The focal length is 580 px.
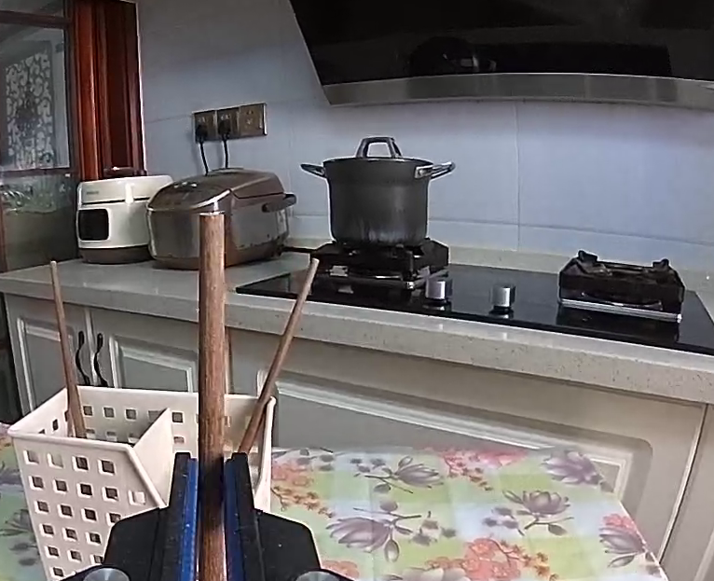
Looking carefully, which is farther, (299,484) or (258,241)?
(258,241)

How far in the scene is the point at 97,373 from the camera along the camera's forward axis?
1.14m

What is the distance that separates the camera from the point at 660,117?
3.518ft

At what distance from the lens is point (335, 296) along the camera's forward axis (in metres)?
0.94

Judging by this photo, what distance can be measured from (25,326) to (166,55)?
0.95m

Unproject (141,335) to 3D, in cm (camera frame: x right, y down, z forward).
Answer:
(-41.4, 8.5, 105.4)

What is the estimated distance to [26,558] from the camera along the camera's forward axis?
0.37 meters

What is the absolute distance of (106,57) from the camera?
65.05 inches

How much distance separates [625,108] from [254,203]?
2.844ft

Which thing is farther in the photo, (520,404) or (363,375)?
(363,375)

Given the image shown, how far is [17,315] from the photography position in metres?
1.26

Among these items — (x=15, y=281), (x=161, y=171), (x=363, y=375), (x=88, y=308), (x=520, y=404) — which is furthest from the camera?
(x=161, y=171)

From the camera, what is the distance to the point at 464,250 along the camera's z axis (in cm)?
132.0

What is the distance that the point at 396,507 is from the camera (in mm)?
504

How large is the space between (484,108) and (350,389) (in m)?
0.74

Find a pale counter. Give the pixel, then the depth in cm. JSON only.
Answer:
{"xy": [670, 357], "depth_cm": 64.5}

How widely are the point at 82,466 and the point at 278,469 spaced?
0.967 feet

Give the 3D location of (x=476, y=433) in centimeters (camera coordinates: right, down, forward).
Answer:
(17.2, 19.1, 77.4)
